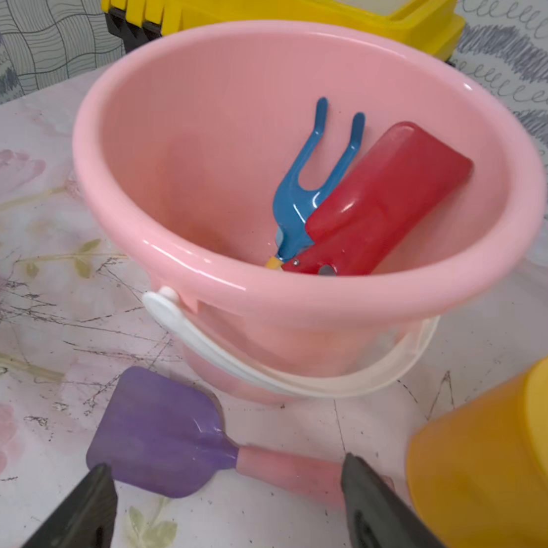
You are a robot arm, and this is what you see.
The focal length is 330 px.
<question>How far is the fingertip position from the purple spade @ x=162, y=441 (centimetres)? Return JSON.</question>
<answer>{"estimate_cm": 16.4}</answer>
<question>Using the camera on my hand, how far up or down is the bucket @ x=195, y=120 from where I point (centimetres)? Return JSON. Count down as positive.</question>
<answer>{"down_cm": -8.3}</answer>
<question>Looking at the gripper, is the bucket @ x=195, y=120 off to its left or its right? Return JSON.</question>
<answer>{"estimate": "left"}</answer>
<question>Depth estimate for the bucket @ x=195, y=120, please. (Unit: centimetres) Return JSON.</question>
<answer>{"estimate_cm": 23.9}</answer>
